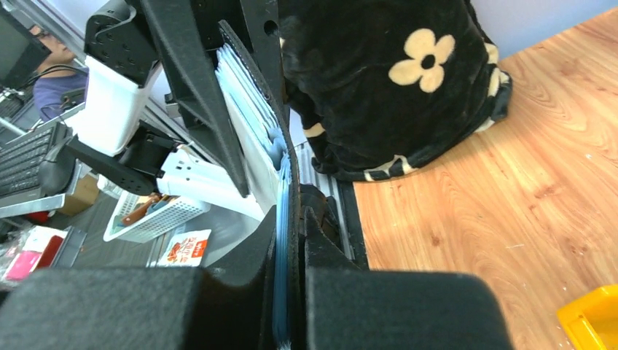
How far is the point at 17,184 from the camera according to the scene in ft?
1.952

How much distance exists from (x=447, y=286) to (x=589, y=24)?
31.83 inches

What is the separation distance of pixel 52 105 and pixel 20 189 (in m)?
0.753

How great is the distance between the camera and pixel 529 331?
36.8cm

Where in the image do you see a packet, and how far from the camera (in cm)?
(186, 247), 80.0 cm

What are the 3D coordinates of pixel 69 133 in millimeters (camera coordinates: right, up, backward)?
(-434, 73, -570)

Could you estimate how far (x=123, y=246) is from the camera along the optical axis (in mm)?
2674

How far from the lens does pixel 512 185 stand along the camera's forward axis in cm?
47.9

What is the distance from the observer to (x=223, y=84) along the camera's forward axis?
0.157m

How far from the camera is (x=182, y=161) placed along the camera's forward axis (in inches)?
18.82

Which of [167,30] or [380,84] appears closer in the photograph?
[167,30]

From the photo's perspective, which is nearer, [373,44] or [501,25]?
[373,44]

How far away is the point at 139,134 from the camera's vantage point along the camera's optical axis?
0.466m

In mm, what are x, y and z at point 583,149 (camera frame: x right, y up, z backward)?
(409, 35, -458)

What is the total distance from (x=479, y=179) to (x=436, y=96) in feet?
0.515

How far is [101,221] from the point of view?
324.2cm

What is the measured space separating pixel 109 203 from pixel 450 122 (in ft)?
12.514

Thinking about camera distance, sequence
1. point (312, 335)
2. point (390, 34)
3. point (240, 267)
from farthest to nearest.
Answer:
point (390, 34) > point (240, 267) > point (312, 335)
